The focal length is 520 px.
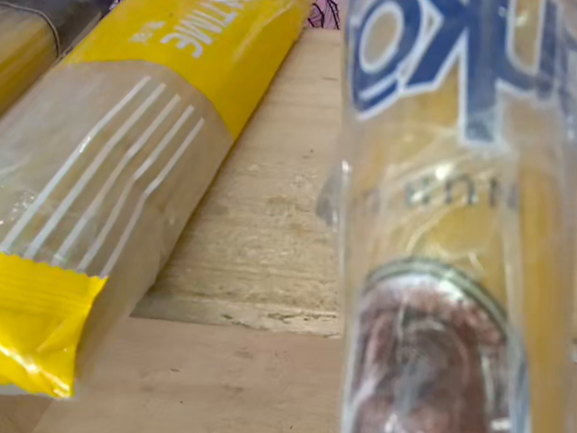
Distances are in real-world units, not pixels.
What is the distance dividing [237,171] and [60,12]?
5.63 inches

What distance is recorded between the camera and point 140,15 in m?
0.274

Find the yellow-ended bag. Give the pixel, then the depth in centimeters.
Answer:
[65, 194], 18.2 centimeters

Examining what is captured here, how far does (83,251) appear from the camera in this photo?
17.3 cm

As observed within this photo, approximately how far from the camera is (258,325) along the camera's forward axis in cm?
19.1

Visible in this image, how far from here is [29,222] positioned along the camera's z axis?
172mm

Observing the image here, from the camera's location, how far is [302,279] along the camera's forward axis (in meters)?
0.191

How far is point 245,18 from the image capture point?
0.941 ft

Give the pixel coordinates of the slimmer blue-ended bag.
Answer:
(463, 194)

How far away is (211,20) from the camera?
0.897 feet

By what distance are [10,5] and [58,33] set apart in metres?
0.020

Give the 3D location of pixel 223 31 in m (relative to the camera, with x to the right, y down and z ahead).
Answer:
(-0.024, -0.077, 0.271)

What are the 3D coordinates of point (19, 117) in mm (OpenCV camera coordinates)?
(-85, -29, 219)

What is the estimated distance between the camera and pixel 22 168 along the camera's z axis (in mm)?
190

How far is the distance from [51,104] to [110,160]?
38mm
